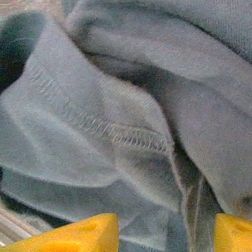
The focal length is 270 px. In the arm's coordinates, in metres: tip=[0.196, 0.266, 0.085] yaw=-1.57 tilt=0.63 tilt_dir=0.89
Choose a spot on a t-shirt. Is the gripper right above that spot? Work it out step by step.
T-shirt: pixel (149, 100)
Where the gripper would land: (225, 179)
Error right in the picture ≈ 0.001 m
Error up in the picture ≈ 0.043 m
Picture right, in the arm's axes = (cos(yaw), sin(yaw)) = (cos(-1.57), sin(-1.57)) = (0.001, -1.000)
Picture up, in the arm's axes = (-sin(yaw), cos(yaw)) = (1.000, 0.001)
Move = error right × picture right + error up × picture up = 0.001 × (0.001, -1.000) + 0.043 × (1.000, 0.001) = (0.043, -0.001) m
Target = tip + move = (0.196, 0.266) + (0.043, -0.001) = (0.239, 0.265) m
Distance to move = √(0.043² + (-0.001)²) = 0.043 m
Lined up (within 0.02 m)? 0.043 ≥ 0.02, so no
